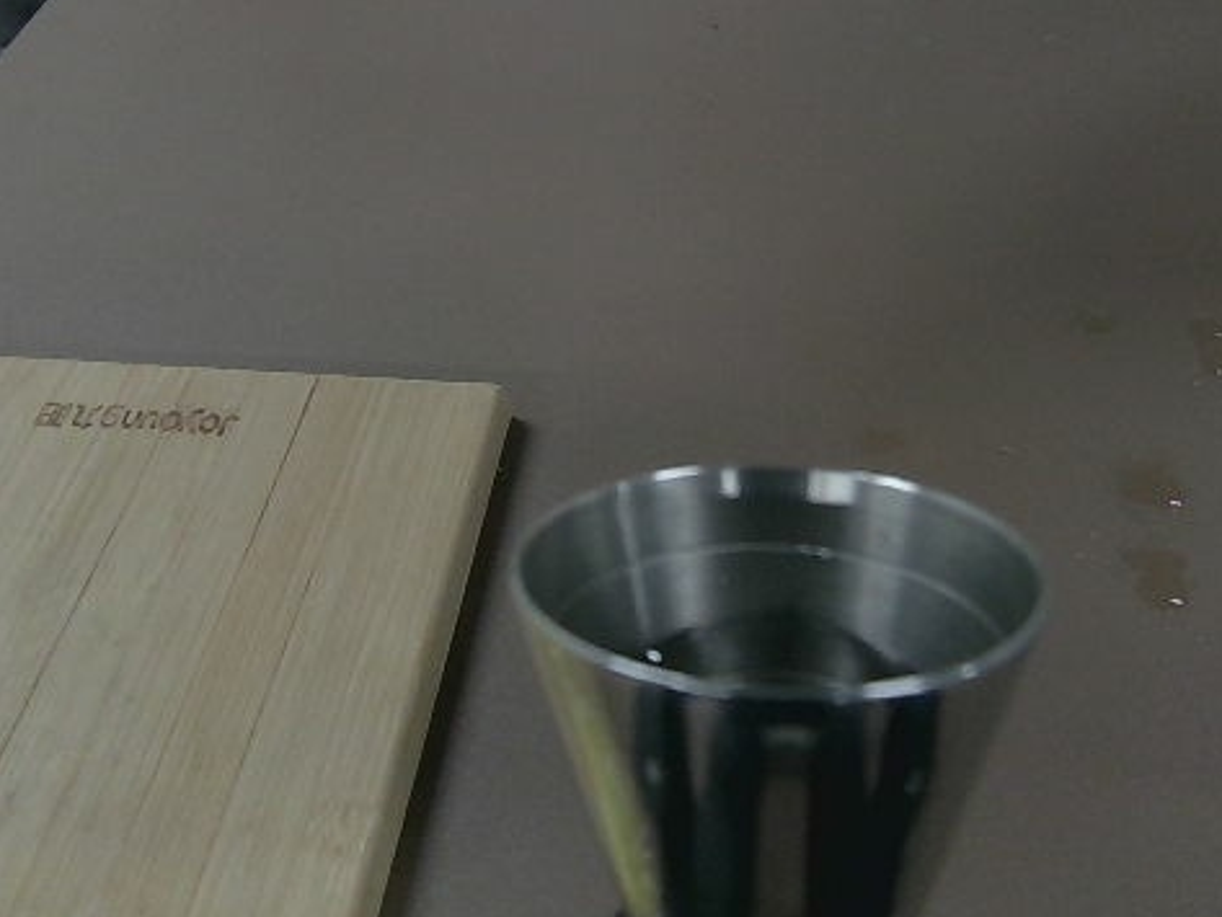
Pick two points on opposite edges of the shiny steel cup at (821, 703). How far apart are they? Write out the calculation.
True size: about 3.8 cm
Endpoints: (551, 703), (1003, 703)
Size in the image = 1003 - 551 = 452 px
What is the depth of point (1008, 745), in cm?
31.5
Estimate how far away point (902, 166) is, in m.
0.468
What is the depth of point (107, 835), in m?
0.303
